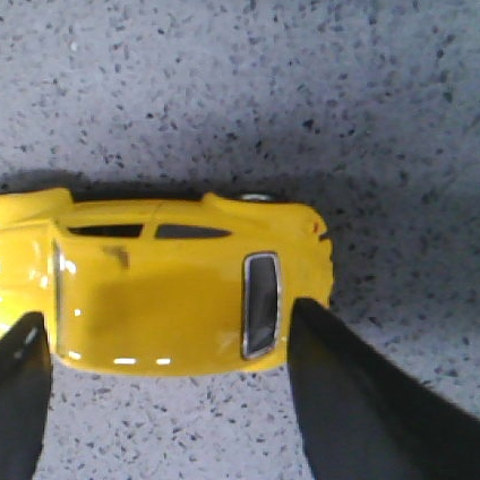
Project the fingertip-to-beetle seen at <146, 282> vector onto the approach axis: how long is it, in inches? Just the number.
0.7
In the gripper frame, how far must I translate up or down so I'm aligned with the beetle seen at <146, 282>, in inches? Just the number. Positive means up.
+0.2
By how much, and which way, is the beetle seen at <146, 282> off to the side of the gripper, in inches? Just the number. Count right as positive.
-0.3
